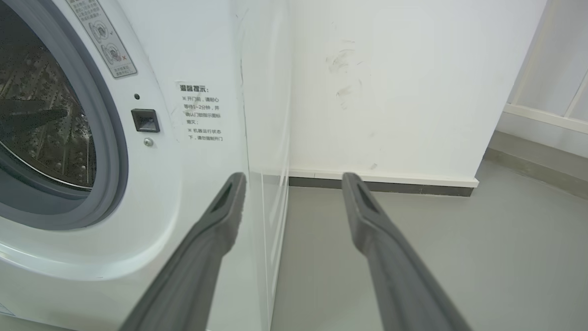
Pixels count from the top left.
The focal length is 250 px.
Work out which of the spot at pixel (257, 112) and the spot at pixel (464, 71) is closer to the camera.
The spot at pixel (257, 112)
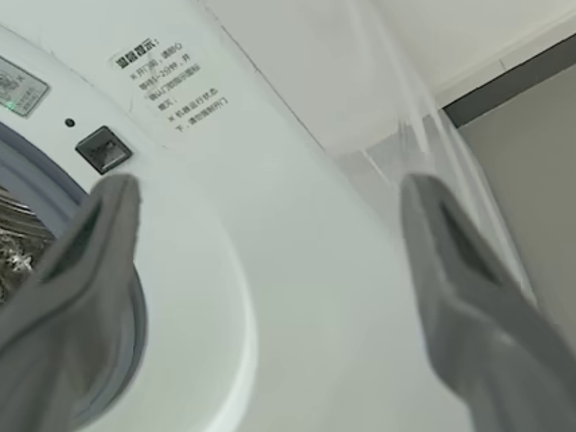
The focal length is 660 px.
Work out which of the spot at pixel (203, 320) and the spot at pixel (260, 53) is closer to the camera.
The spot at pixel (260, 53)
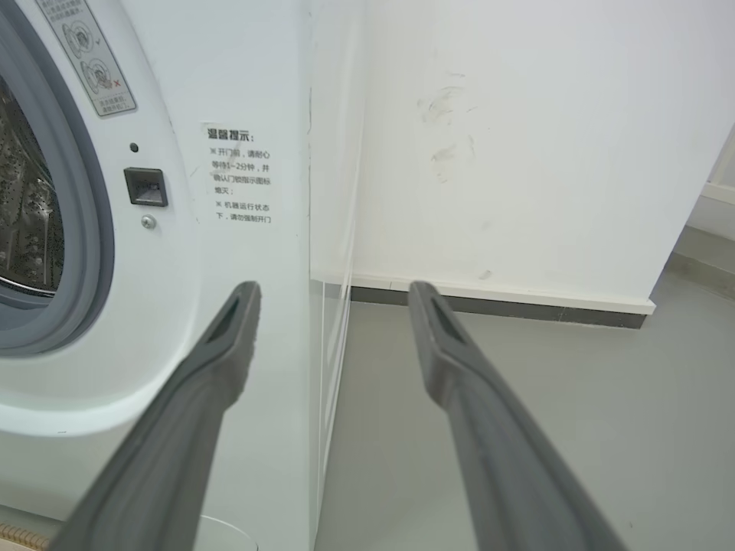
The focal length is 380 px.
Work out which of the spot at pixel (171, 147) and the spot at pixel (232, 509) is closer to the camera.
The spot at pixel (171, 147)
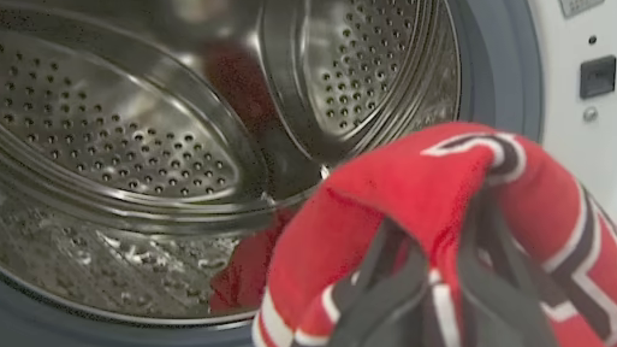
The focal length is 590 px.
Work out which of the spot at pixel (332, 110) and the spot at pixel (89, 29) is closer to the camera.
The spot at pixel (89, 29)
